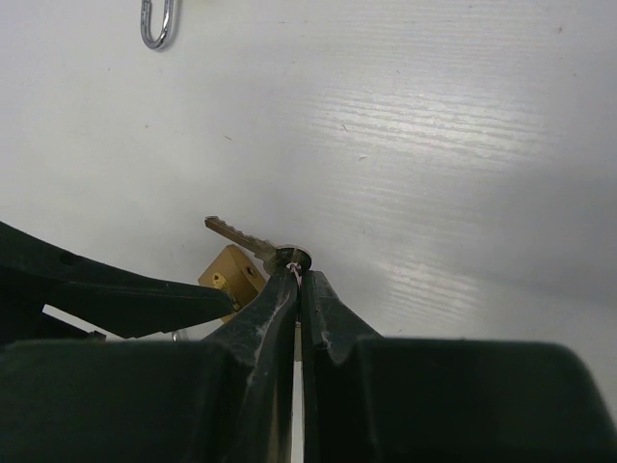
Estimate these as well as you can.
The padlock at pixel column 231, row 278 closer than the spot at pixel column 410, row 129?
No.
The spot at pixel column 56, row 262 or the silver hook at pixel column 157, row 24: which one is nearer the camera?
spot at pixel column 56, row 262
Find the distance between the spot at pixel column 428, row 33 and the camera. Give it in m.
0.211
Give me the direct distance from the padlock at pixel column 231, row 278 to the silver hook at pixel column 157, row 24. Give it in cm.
21.4
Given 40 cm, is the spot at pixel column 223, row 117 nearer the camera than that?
Yes.
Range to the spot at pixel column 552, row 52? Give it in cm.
18.5
